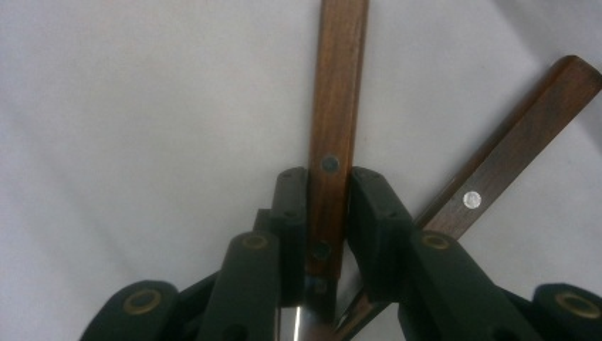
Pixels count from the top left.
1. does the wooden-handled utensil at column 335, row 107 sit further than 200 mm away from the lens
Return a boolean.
False
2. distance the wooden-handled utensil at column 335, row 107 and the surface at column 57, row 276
115 mm.
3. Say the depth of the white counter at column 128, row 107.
112 mm.
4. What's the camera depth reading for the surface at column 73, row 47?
112 mm.
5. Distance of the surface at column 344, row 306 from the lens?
97 mm.
